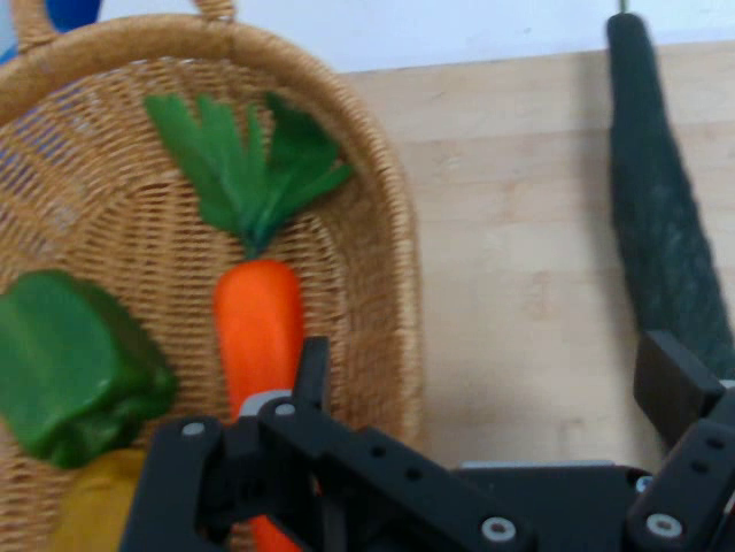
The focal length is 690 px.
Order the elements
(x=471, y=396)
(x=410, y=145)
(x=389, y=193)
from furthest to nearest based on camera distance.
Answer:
(x=410, y=145), (x=471, y=396), (x=389, y=193)

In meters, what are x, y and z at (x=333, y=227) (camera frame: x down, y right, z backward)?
(-0.024, -0.017, -0.346)

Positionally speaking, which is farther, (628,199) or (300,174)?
(300,174)

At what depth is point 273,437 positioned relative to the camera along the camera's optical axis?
130 millimetres

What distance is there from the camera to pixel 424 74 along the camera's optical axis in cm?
37.1

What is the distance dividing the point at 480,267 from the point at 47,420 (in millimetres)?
197

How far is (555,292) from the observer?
0.32m

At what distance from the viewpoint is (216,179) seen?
34.0cm

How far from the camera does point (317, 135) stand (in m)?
0.33

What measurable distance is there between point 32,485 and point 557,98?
32.0 cm

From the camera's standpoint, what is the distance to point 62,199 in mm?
380

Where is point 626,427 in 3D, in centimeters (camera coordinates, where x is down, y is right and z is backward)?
(6.3, 10.7, -29.1)

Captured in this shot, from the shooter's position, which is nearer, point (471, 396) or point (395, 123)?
point (471, 396)

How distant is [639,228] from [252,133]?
0.18 m

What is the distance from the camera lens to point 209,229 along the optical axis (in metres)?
0.36

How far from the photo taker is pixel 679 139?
329mm

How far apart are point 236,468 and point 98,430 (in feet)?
0.60

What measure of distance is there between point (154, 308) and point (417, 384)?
170 millimetres

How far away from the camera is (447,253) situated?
0.33 m

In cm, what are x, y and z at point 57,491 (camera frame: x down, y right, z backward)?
(10.3, -14.8, -33.5)

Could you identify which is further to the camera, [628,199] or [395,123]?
[395,123]

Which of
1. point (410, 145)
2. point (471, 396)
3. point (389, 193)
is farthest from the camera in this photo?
point (410, 145)

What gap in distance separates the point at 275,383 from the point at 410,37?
0.677 feet
